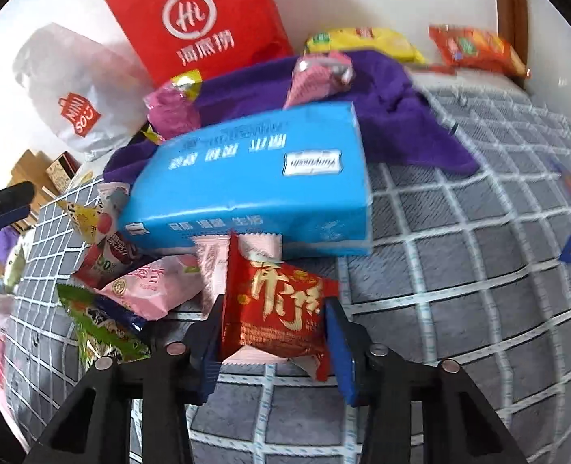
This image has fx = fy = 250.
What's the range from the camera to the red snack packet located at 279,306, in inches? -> 3.9 inches
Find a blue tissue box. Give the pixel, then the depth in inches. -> 257,177, 4.7 inches
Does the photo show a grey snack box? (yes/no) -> No
